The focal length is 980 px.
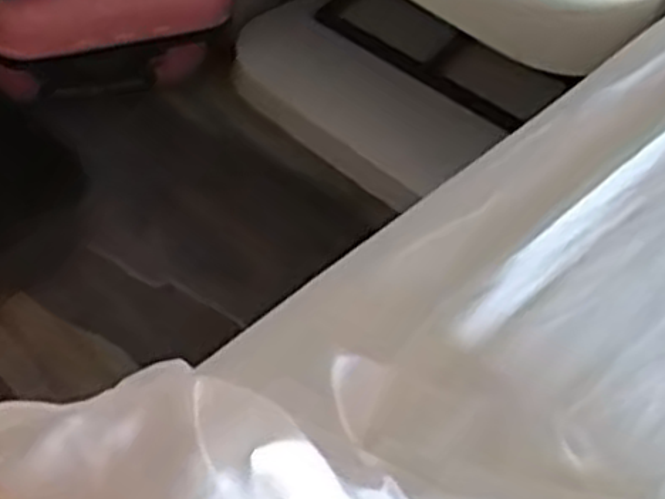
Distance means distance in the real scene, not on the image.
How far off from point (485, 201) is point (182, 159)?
0.742 meters

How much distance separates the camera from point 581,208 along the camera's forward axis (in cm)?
94.4

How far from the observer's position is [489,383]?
31.43 inches

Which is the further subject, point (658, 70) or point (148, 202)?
point (148, 202)

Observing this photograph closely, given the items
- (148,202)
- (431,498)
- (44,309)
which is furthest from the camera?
(148,202)

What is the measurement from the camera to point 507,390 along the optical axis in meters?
0.796

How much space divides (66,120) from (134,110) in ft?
0.390

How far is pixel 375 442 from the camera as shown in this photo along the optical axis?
0.715 m

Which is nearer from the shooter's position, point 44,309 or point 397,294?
point 397,294

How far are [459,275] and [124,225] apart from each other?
0.706m

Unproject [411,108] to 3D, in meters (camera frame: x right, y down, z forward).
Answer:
(0.133, -0.244, 1.714)

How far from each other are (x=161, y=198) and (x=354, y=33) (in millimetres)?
486

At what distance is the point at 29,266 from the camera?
4.583 ft

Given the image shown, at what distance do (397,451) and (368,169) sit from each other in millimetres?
976

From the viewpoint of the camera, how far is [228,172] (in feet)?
5.294

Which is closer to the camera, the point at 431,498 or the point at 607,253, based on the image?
the point at 431,498

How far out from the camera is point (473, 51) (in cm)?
163.7

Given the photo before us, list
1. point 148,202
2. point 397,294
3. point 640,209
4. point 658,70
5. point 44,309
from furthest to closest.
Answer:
point 148,202 → point 44,309 → point 658,70 → point 640,209 → point 397,294

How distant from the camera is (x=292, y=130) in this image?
1.651m

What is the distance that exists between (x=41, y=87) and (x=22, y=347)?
0.483m

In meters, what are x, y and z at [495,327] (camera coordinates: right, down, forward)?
(0.130, 0.062, 0.849)

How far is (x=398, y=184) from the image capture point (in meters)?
1.640

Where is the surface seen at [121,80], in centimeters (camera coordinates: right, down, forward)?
(-34.9, -28.0, 157.9)
